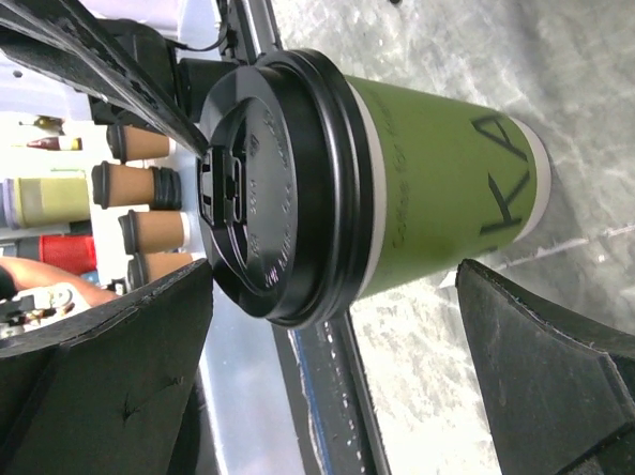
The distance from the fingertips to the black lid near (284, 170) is 5.2cm.
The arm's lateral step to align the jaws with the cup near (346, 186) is 0.4cm to the right.
